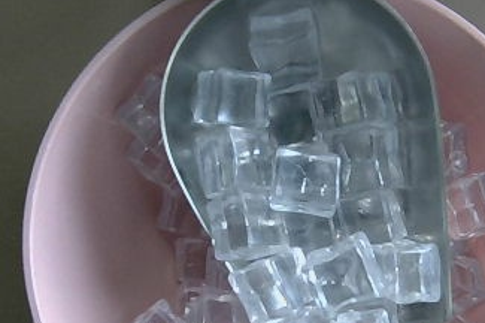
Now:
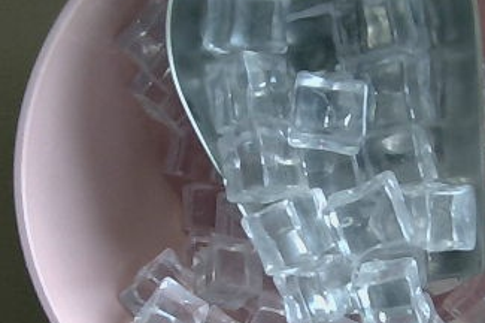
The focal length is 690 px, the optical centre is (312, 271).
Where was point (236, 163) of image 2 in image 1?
[223, 225]
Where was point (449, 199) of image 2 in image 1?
[416, 256]
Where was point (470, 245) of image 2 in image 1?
[436, 297]
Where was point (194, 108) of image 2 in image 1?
[185, 176]
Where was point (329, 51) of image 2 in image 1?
[306, 123]
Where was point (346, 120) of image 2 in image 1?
[322, 188]
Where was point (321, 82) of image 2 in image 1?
[298, 156]
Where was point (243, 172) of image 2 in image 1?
[230, 233]
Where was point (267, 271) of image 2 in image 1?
[252, 322]
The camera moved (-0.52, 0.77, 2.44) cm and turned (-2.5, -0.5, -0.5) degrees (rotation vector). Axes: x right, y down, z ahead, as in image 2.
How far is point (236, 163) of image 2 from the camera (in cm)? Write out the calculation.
Match in image 1: (223, 225)
Lens distortion: small
With the camera's turn undone = (223, 225) rotated by (2.5, 0.5, 0.5) degrees = (229, 194)
Disparity in y = 194 − 163 = 31 px
Pixels from centre = 194 − 271 = -77 px
Depth = (focal length × move down − pixels from centre × move ahead) ÷ disparity = (690 × 0.77 − (-77) × 2.44) ÷ 31 = (531.3 − (-187.88)) ÷ 31 = 719.18 ÷ 31 = 23.2 cm
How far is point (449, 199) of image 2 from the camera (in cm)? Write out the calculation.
Match in image 1: (416, 256)
Lens distortion: small
With the camera's turn undone = (416, 256) rotated by (2.5, 0.5, 0.5) degrees = (423, 227)
Disparity in y = 227 − 199 = 28 px
Pixels from centre = 227 − 271 = -44 px
Depth = (focal length × move down − pixels from centre × move ahead) ÷ disparity = (690 × 0.77 − (-44) × 2.44) ÷ 28 = (531.3 − (-107.36)) ÷ 28 = 638.66 ÷ 28 = 22.8 cm
